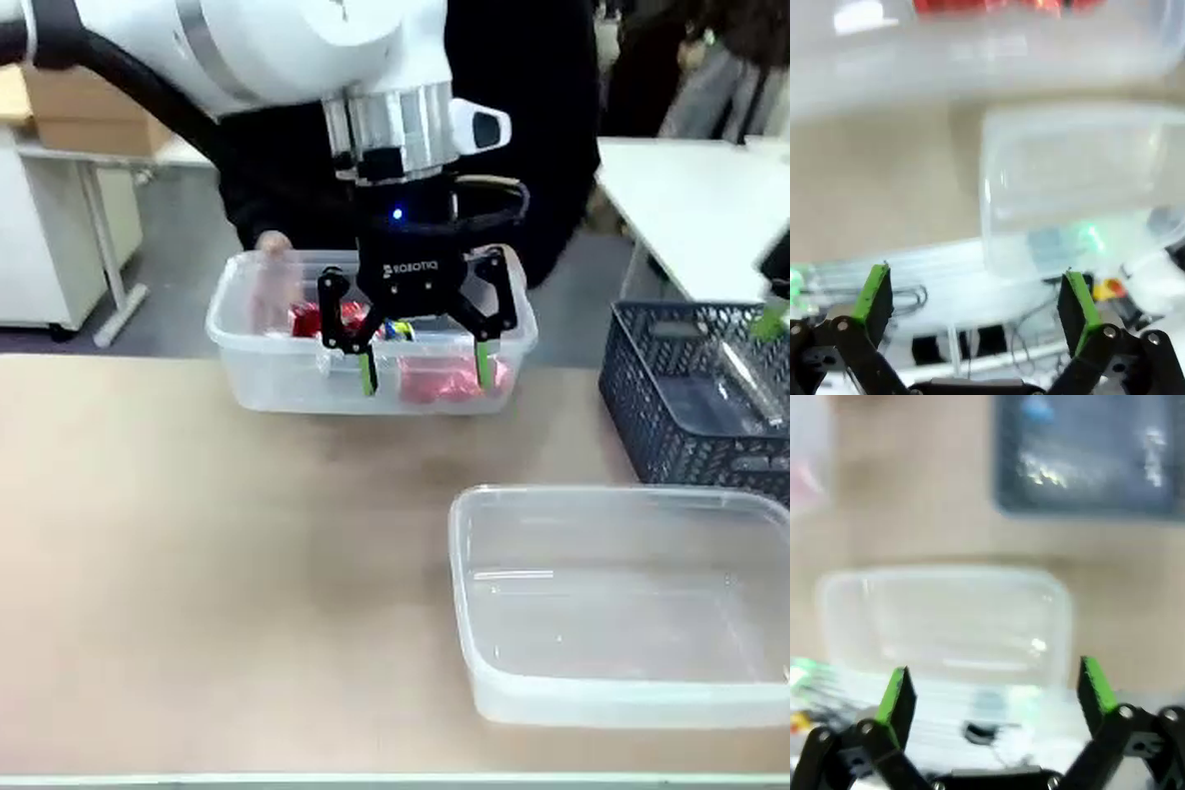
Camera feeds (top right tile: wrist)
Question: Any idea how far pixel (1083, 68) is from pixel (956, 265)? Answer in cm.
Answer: 50 centimetres.

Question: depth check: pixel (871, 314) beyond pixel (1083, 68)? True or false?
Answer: False.

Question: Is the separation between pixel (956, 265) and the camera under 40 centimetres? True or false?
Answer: False.

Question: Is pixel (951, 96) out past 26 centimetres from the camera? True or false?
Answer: True.

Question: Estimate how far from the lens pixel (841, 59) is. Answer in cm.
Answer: 27 centimetres.

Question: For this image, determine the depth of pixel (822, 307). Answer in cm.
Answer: 63 centimetres.

